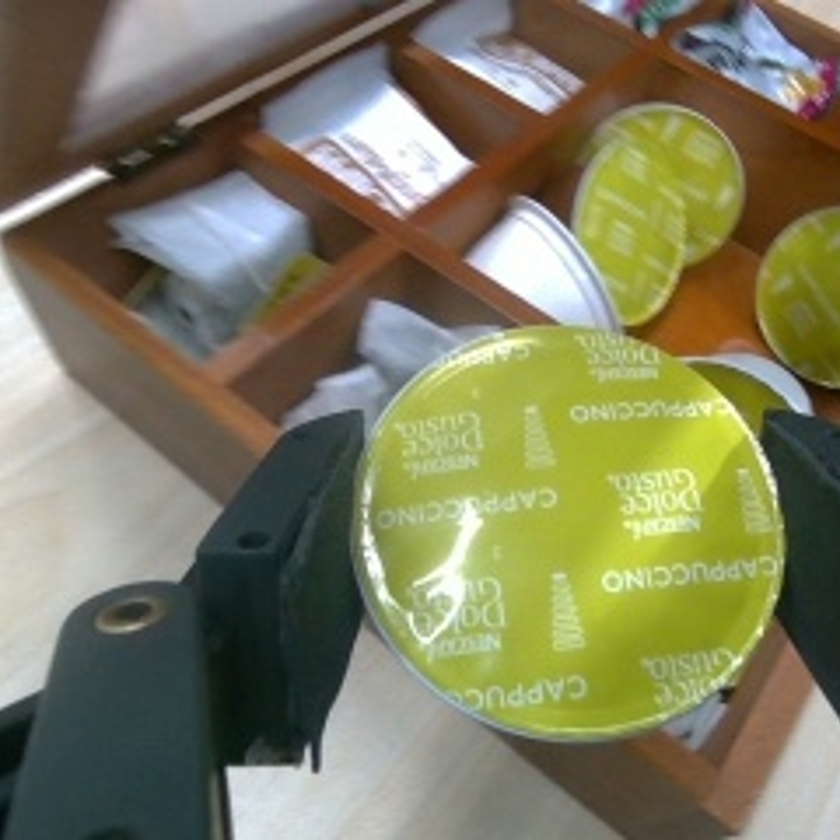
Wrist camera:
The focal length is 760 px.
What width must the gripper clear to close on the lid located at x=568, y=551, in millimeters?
46 millimeters

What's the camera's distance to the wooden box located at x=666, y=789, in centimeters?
13.0 centimeters

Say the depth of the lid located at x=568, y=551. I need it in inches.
3.1 inches

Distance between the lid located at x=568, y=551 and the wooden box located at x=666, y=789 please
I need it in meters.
0.075 meters

